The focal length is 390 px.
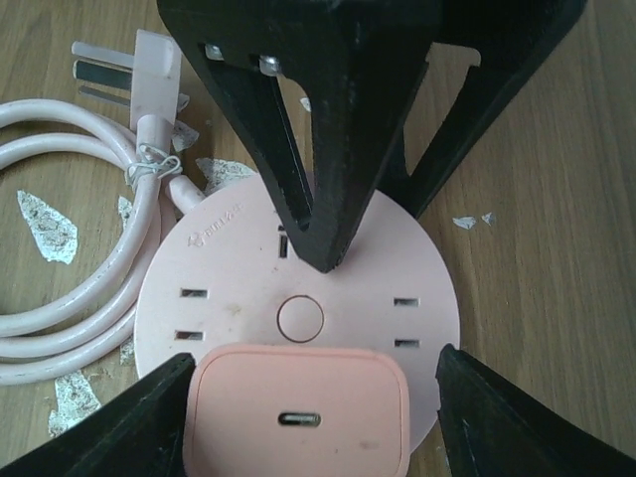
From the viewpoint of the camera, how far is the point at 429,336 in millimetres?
121

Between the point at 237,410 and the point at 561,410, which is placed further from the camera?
the point at 561,410

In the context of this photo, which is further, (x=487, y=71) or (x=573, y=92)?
(x=573, y=92)

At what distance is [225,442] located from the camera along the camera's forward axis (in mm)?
71

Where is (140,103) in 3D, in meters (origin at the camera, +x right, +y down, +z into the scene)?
(-0.064, -0.049, 0.138)

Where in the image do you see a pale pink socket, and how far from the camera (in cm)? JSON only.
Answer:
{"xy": [238, 260], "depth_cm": 12.3}

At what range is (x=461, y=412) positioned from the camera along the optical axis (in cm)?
8.8

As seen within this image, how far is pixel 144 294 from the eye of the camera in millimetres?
119

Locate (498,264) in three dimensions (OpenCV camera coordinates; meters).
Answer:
(0.073, 0.010, 0.158)

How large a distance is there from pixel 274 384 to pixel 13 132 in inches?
6.52

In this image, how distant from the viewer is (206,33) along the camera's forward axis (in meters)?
0.08

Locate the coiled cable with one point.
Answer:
(40, 111)

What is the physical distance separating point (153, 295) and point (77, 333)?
0.126 feet

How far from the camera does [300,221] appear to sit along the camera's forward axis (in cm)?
11.3

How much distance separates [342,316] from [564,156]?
0.432 ft

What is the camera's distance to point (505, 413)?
6.8 centimetres

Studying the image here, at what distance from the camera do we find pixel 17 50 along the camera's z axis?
0.17 meters

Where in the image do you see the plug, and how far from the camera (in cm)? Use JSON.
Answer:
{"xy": [298, 383], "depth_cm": 7.2}

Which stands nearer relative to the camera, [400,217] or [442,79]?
[400,217]

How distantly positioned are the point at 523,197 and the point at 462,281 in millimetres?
48
